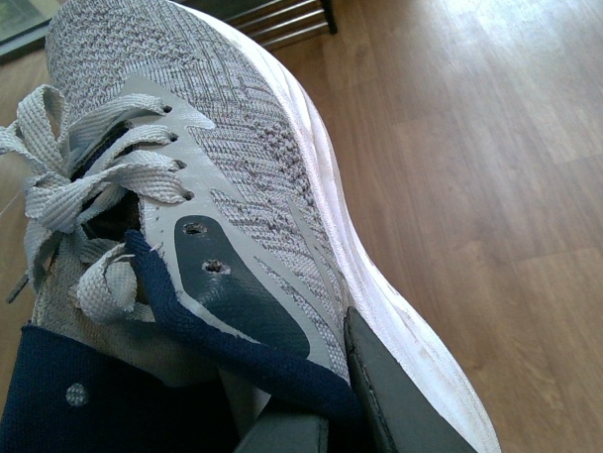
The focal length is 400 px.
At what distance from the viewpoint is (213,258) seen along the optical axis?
7.4 centimetres

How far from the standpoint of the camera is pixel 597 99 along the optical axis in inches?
25.30

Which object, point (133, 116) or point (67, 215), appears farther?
point (133, 116)

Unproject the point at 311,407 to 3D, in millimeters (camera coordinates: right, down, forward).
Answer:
(2, 29, 62)

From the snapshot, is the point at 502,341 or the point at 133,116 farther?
the point at 502,341

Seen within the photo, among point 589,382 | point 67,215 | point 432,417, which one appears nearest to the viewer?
point 432,417

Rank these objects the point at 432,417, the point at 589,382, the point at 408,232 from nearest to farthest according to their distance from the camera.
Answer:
the point at 432,417, the point at 589,382, the point at 408,232

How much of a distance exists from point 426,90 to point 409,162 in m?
0.161

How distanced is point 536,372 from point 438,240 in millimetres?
225

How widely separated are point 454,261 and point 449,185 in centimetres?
13.4

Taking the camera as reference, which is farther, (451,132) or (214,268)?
(451,132)

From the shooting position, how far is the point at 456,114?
2.333 ft

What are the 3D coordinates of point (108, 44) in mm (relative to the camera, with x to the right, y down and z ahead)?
(-71, -67, 145)

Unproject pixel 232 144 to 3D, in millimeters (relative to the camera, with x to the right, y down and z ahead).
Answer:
(-19, -23, 111)

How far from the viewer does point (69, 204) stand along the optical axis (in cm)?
9.4

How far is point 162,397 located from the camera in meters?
0.106

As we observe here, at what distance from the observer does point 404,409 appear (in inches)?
2.49

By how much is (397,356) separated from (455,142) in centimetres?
64.9

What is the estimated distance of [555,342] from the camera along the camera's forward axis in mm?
518

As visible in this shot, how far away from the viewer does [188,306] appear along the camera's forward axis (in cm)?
6.3

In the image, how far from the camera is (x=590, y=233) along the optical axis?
1.841ft

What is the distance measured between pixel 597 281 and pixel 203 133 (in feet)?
2.019

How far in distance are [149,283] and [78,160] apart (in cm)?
7.1
